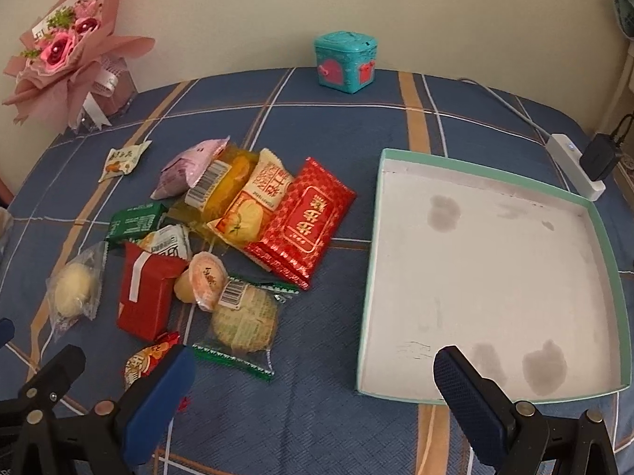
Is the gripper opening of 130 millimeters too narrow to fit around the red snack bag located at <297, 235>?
No.
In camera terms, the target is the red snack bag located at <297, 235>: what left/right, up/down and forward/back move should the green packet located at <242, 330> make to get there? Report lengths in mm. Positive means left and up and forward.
[-39, +72, +34]
